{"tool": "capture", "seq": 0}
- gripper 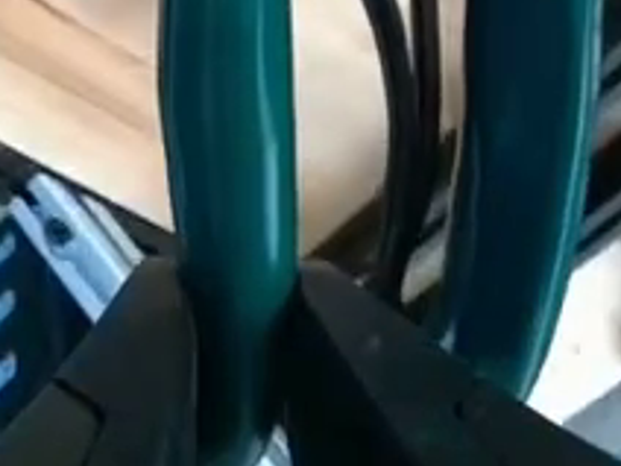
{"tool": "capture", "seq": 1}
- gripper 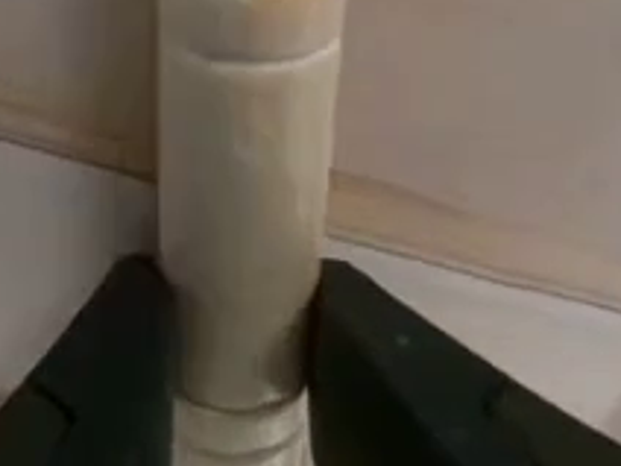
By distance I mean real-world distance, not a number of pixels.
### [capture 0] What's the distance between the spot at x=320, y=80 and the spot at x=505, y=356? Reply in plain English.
Somewhere around 20.0 cm.

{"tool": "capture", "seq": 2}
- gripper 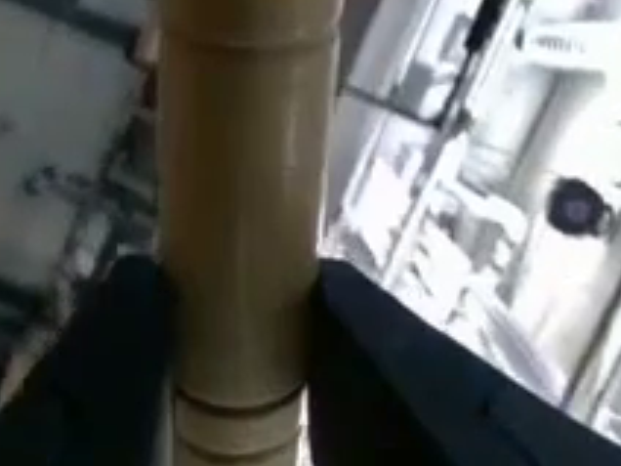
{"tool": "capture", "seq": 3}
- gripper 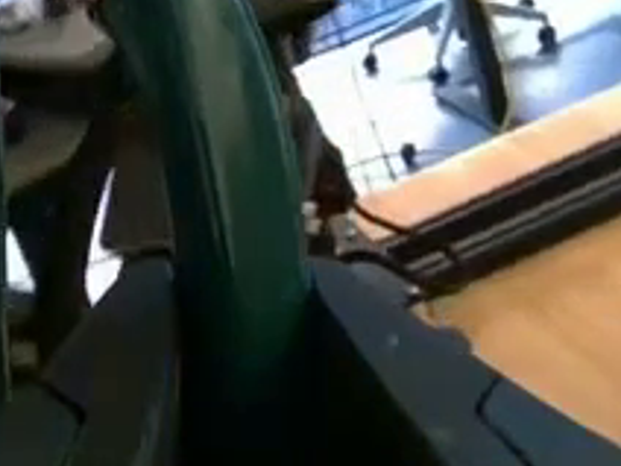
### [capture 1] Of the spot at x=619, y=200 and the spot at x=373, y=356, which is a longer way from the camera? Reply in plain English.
The spot at x=619, y=200.

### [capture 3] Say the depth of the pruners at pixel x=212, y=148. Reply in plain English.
About 8.8 cm from the camera.

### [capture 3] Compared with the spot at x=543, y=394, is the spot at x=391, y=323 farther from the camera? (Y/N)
N.

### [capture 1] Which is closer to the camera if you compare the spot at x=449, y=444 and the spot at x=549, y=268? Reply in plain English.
Looks like the spot at x=449, y=444.

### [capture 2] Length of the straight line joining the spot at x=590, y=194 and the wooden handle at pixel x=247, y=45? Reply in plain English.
approx 378.5 cm

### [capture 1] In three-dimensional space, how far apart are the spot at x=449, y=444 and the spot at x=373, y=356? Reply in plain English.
About 1.5 cm.

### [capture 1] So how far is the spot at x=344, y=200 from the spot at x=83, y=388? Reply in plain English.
4.7 cm or so.

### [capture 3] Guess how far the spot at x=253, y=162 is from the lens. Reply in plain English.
Close to 8.9 cm.

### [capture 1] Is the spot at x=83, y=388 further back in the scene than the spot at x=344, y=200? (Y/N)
N.

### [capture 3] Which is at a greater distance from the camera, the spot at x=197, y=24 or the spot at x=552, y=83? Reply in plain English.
It would be the spot at x=552, y=83.

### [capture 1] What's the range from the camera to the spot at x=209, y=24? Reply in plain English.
Roughly 8.2 cm from the viewpoint.

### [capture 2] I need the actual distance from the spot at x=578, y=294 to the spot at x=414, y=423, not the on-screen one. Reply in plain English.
Best guess: 388.8 cm.

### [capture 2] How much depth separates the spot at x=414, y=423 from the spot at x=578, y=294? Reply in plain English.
By about 375.7 cm.

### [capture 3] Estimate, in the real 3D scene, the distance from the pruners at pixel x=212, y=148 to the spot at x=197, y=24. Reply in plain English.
Straight line: 1.2 cm.

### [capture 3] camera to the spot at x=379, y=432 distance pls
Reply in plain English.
I'd estimate 7.6 cm.

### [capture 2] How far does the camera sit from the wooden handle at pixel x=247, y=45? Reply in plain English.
Around 8.3 cm.

